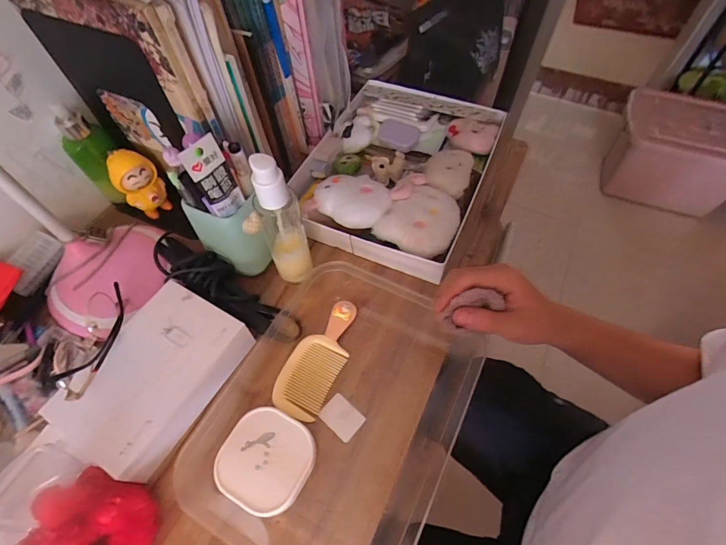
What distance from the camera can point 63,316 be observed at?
41.7 cm

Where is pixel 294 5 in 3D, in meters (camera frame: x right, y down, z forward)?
(-0.075, -0.291, 0.409)

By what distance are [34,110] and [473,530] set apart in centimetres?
78.2

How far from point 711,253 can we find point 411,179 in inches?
70.14

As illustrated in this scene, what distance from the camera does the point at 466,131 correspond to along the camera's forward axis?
0.540 meters

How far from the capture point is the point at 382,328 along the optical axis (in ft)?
1.387

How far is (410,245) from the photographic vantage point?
43.0 cm

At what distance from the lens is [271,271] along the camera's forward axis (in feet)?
1.504

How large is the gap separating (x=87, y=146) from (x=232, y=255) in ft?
0.773

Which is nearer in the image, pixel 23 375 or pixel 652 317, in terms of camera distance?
pixel 23 375

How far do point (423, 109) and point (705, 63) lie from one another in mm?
1826

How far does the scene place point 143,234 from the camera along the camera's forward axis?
46.9 centimetres

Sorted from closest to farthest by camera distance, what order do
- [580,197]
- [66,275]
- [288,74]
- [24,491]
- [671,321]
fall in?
1. [24,491]
2. [66,275]
3. [288,74]
4. [580,197]
5. [671,321]

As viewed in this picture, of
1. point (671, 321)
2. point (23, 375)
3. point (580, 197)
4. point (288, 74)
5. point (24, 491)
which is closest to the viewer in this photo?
point (24, 491)

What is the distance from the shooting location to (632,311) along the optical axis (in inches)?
69.39

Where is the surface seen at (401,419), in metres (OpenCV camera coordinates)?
(0.038, 0.148, 0.376)

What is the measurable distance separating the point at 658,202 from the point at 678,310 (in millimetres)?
563

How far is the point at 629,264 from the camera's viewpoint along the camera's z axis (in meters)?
1.673

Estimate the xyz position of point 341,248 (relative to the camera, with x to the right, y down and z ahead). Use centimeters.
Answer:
(-2.8, -3.1, 48.4)

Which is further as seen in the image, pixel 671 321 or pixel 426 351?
pixel 671 321

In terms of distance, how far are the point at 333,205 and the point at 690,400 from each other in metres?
0.368

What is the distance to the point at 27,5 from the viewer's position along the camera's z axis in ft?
1.140

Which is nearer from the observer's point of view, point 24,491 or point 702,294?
point 24,491
